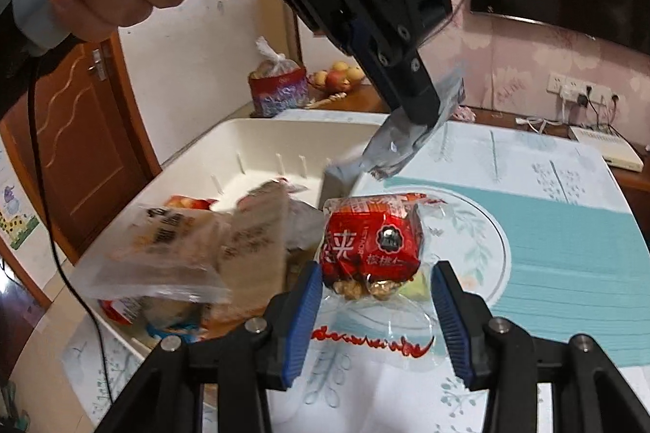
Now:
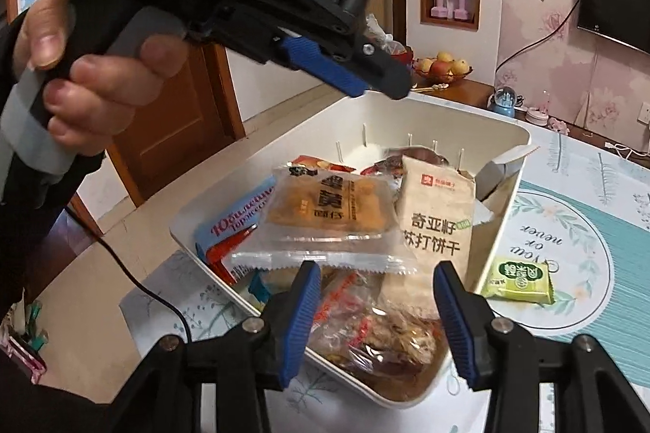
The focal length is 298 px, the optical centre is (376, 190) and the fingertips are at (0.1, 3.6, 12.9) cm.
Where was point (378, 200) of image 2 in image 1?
[209, 231]
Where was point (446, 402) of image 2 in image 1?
[327, 414]
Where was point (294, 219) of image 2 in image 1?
[130, 259]
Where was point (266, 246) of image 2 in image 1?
[107, 285]
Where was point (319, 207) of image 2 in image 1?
[154, 245]
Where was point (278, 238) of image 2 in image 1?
[115, 278]
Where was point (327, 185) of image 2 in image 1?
[166, 223]
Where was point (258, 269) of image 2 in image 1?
[141, 306]
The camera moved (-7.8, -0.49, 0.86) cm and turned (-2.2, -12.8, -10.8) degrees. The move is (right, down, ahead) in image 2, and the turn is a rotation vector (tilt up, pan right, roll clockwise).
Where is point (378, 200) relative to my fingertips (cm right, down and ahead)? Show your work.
Same point in image 1: (209, 231)
Lens distortion: too large to triangulate
Estimated depth ≈ 21.5 cm
Right of the camera = (x - centre x) * depth / focal length = (378 - 376) * 21.5 / 298 = 0.1 cm
Down from the camera = (y - centre y) * depth / focal length = (200 - 190) * 21.5 / 298 = 0.7 cm
Offset = (right, down, depth) - fingertips = (0.1, 0.7, 21.5) - (0.1, 3.6, 12.9) = (0.0, -2.9, 8.6) cm
If I closed now, would that point be between the fingertips? no
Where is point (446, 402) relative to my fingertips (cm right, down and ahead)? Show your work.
Same point in image 1: (327, 414)
Lens distortion: too large to triangulate
Estimated depth ≈ 17.5 cm
Right of the camera ≈ 5.2 cm
Down from the camera ≈ 15.7 cm
Offset = (right, down, depth) - fingertips = (5.2, 15.7, 17.5) - (0.1, 3.6, 12.9) = (5.1, 12.1, 4.6) cm
If I closed now, would that point be between the fingertips? no
